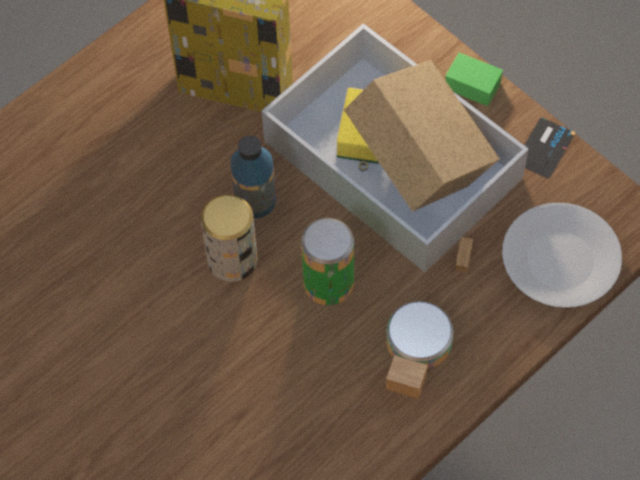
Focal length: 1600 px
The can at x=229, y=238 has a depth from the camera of 2.01 meters.
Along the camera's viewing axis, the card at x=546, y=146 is 2.21 meters out.
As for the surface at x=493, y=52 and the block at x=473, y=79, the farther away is the surface at x=493, y=52.
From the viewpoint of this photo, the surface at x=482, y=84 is 2.23 meters away.
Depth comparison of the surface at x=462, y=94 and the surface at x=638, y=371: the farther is the surface at x=638, y=371.
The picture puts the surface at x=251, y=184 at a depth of 2.09 meters.
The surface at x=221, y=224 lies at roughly 2.02 meters from the camera.
